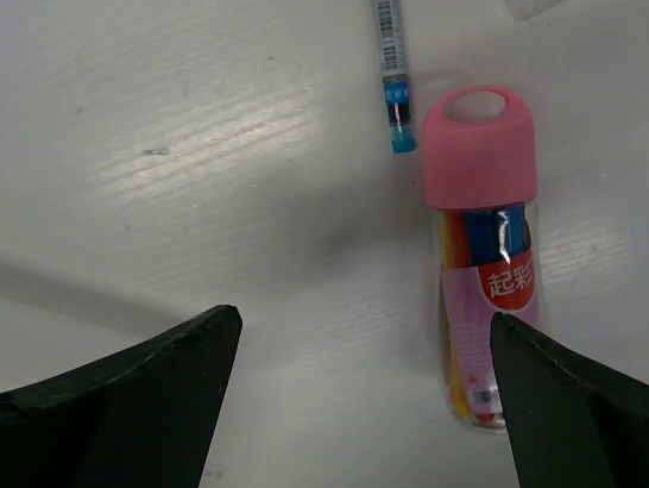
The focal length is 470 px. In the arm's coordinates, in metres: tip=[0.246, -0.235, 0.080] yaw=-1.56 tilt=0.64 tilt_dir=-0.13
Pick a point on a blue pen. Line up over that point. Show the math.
Blue pen: at (399, 100)
Going straight down, the gripper lands at: (353, 271)
Offset right in the picture ≈ 0.020 m
Offset up in the picture ≈ 0.073 m
Picture right, in the arm's axes = (cos(yaw), sin(yaw)) = (cos(-1.56), sin(-1.56)) = (0.011, -1.000)
Picture up, in the arm's axes = (-sin(yaw), cos(yaw)) = (1.000, 0.011)
Move = offset right × picture right + offset up × picture up = 0.020 × (0.011, -1.000) + 0.073 × (1.000, 0.011) = (0.073, -0.019) m
Goal = tip + move = (0.246, -0.235) + (0.073, -0.019) = (0.319, -0.254) m
Distance to move = √(0.073² + (-0.019)²) = 0.075 m
Lined up already (within 0.02 m)? 0.075 ≥ 0.02, so no
